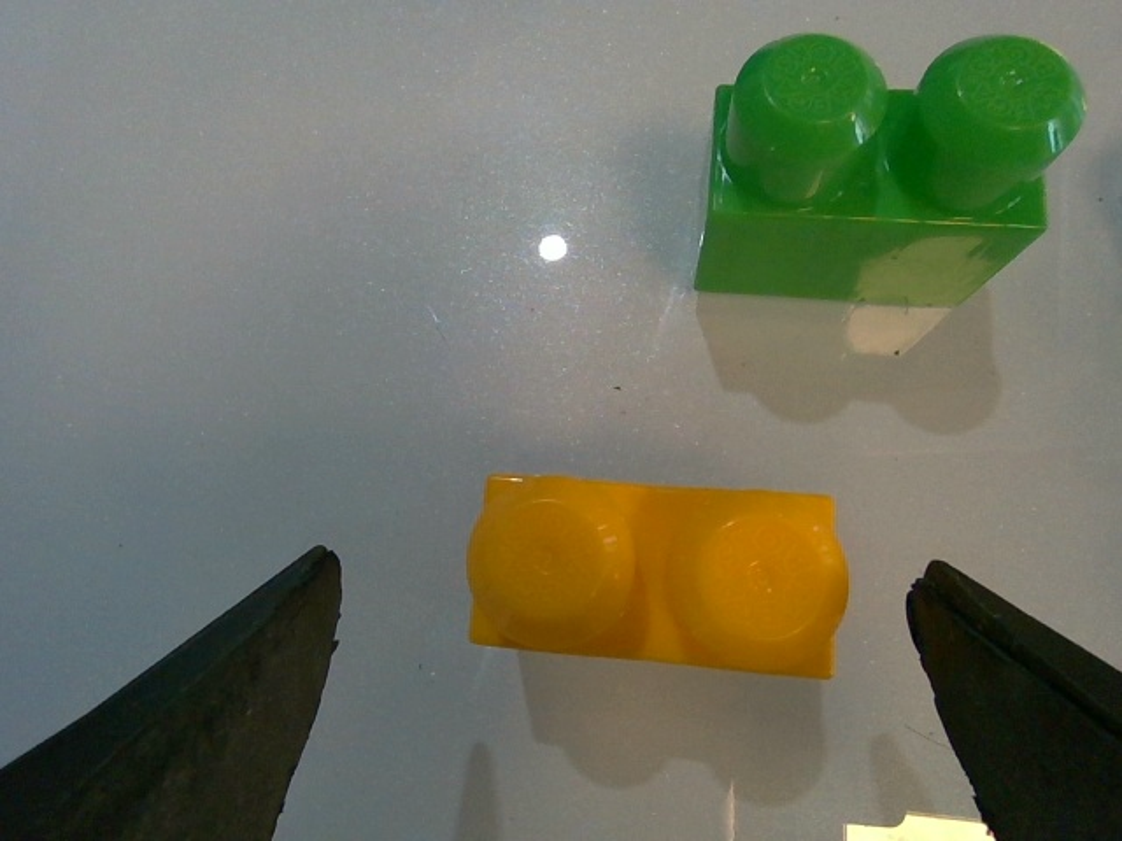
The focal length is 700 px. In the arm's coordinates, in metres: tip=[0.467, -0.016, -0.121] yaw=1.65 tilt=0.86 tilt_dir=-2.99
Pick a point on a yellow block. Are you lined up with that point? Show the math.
Yellow block: at (660, 575)
Where the gripper would land if lowered straight down: (620, 576)
Gap right in the picture ≈ 0.007 m
Gap up in the picture ≈ 0.001 m
Picture right, in the arm's axes = (cos(yaw), sin(yaw)) = (cos(1.65), sin(1.65)) = (-0.079, 0.997)
Picture up, in the arm's axes = (-sin(yaw), cos(yaw)) = (-0.997, -0.079)
Move = gap right * picture right + gap up * picture up = 0.007 * (-0.079, 0.997) + 0.001 * (-0.997, -0.079) = (-0.002, 0.007) m
New position = tip + move = (0.467, -0.016) + (-0.002, 0.007) = (0.465, -0.009) m
Length of the move = sqrt((-0.002)^2 + 0.007^2) = 0.007 m
Lined up (within 0.02 m)? 0.007 < 0.02, so yes
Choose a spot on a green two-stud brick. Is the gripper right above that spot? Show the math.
Green two-stud brick: at (877, 167)
Where the gripper would land if lowered straight down: (620, 576)
Gap right in the picture ≈ 0.050 m
Gap up in the picture ≈ 0.078 m
Picture right, in the arm's axes = (cos(yaw), sin(yaw)) = (cos(1.65), sin(1.65)) = (-0.079, 0.997)
Picture up, in the arm's axes = (-sin(yaw), cos(yaw)) = (-0.997, -0.079)
Move = gap right * picture right + gap up * picture up = 0.050 * (-0.079, 0.997) + 0.078 * (-0.997, -0.079) = (-0.082, 0.044) m
New position = tip + move = (0.467, -0.016) + (-0.082, 0.044) = (0.385, 0.028) m
Length of the move = sqrt((-0.082)^2 + 0.044^2) = 0.093 m
Lined up (within 0.02 m)? 0.093 >= 0.02, so no
